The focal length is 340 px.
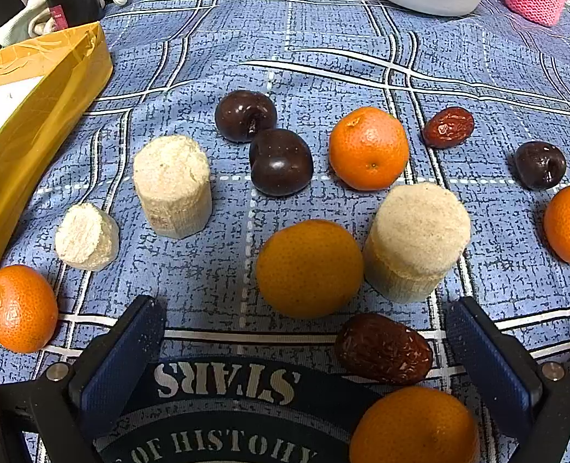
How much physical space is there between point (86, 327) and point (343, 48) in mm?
206

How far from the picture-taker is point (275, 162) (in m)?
0.125

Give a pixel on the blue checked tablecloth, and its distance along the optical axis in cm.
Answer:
(498,63), 19.2 cm

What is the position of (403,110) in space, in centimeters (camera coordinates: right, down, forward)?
(6.3, -6.4, 16.4)

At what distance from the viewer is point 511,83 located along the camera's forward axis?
183 mm

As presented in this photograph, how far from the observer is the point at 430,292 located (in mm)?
107

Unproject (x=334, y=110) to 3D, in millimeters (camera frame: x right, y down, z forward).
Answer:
(25, -62, 163)

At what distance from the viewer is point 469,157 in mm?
146

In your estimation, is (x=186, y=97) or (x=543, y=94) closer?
(x=186, y=97)

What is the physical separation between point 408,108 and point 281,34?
107 mm

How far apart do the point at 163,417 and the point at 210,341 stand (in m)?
0.033

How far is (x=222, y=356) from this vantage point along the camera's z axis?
0.106 meters

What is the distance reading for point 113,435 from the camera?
3.48 inches

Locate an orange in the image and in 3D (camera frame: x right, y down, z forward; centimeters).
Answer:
(414, 445), at (3.2, 5.6, 6.9)

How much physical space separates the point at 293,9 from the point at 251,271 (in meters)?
0.228

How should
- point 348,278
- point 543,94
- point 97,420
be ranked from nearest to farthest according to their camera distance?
1. point 97,420
2. point 348,278
3. point 543,94

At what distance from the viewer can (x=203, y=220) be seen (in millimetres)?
125

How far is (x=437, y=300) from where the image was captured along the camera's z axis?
0.369 feet

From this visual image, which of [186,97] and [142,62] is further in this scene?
[142,62]
